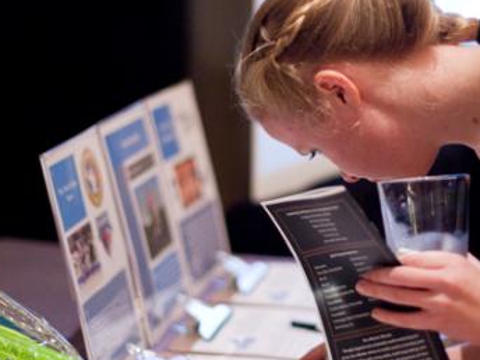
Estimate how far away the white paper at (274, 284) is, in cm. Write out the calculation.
Edges: (230, 299), (315, 305)
Real size ≈ 15.5 cm
Size in pixels = sqrt((315 - 230)^2 + (305 - 299)^2) = 85 px
Focal length ≈ 1180 px
Depth = focal length * real size / size in pixels = 1180 * 15.5 / 85 = 215.2 cm
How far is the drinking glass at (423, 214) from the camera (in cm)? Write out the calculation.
Edges: (380, 212), (469, 212)
Real size ≈ 10.3 cm
Size in pixels = 469 - 380 = 89 px
Depth = focal length * real size / size in pixels = 1180 * 10.3 / 89 = 136.6 cm
